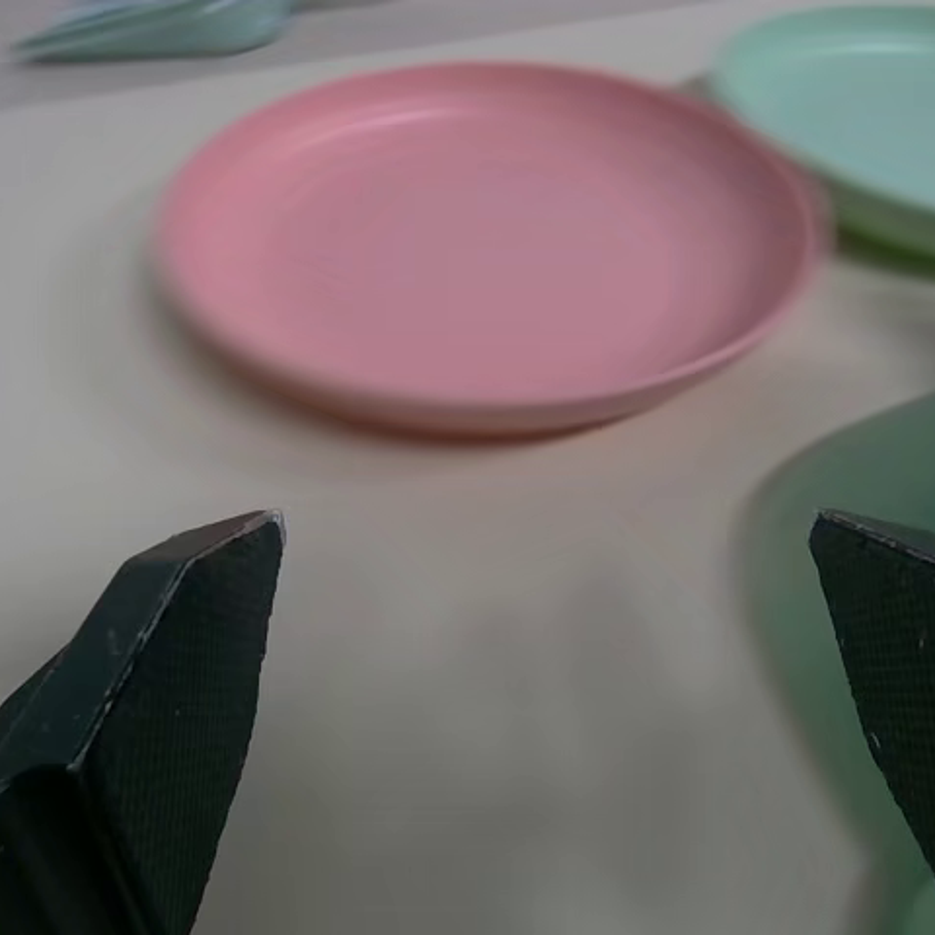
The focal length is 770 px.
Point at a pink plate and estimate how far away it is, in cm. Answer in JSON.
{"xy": [480, 242], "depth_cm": 25.6}
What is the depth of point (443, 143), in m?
0.296
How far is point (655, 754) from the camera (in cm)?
14.2
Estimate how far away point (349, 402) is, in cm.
19.1
